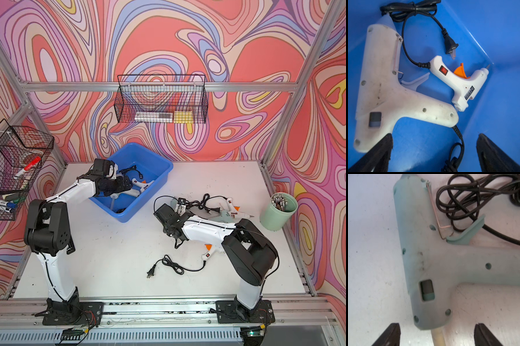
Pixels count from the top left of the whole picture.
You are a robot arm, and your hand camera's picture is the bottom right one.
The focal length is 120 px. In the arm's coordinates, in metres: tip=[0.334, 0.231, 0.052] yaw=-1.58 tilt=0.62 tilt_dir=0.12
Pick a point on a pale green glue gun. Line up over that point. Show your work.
Pale green glue gun: at (415, 241)
Spot straight below the gripper: (440, 326)
Gap right in the picture ~ -0.024 m
Gap up in the picture ~ 0.072 m
Picture right, in the arm's axes = (cos(yaw), sin(yaw)) = (cos(-1.58), sin(-1.58)) = (-0.009, -1.000)
Picture up, in the arm's axes = (-sin(yaw), cos(yaw)) = (1.000, -0.009)
Move = gap right * picture right + gap up * picture up = -0.024 * (-0.009, -1.000) + 0.072 * (1.000, -0.009) = (0.072, 0.023) m
Goal = tip + move = (0.334, 0.231) + (0.072, 0.023) = (0.406, 0.254) m
Distance to move = sqrt(0.072**2 + 0.023**2) = 0.076 m
Lined up before the move (within 0.02 m)? 0.076 >= 0.02, so no
